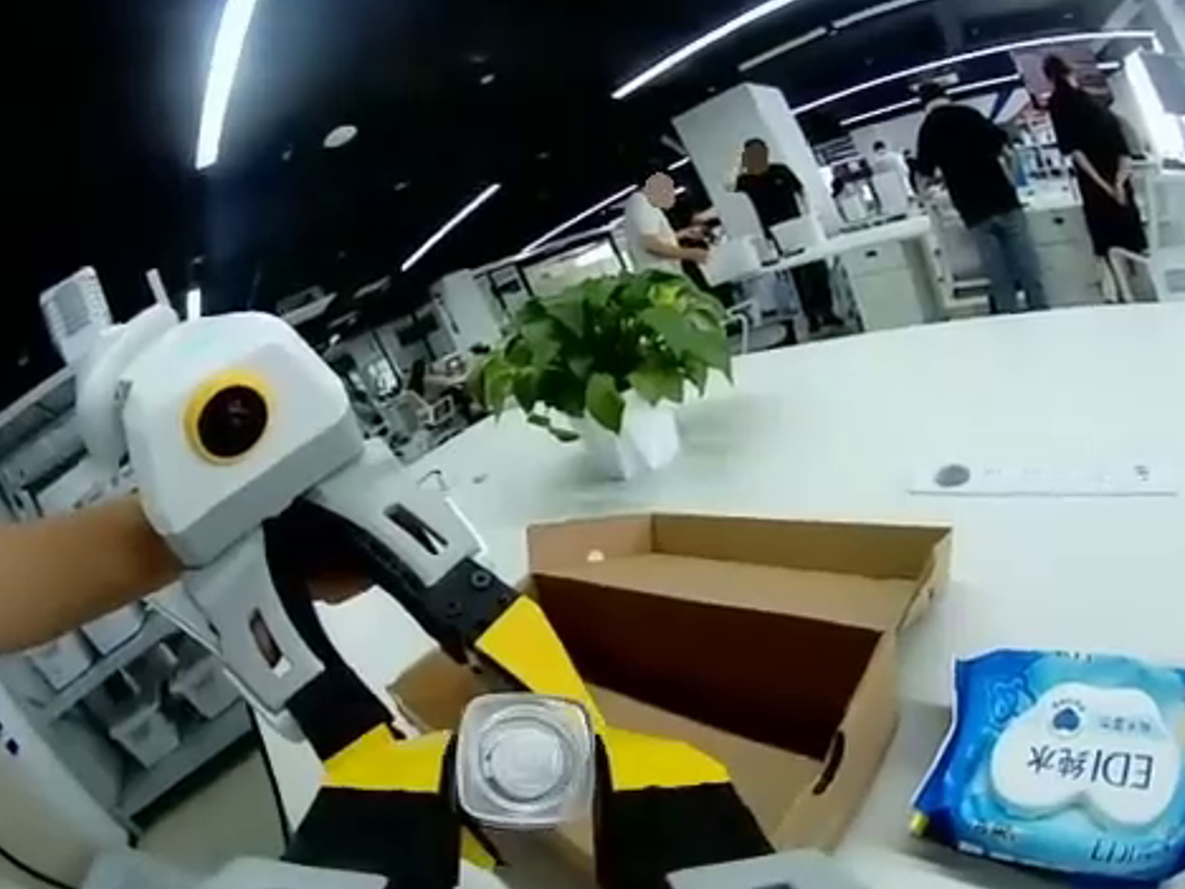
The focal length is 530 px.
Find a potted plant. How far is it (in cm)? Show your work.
Pixel: (606, 353)
Opposite edges: (527, 303), (675, 404)
Apparent span = √((675 − 527)² + (404 − 303)²) = 179 px
Real span ≈ 23.8 cm
Depth = focal length × real span ÷ apparent span = 530 × 23.8 ÷ 179 = 70.5 cm
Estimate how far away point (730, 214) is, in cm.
459.0
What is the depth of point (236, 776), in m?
1.911
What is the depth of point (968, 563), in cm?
29.5
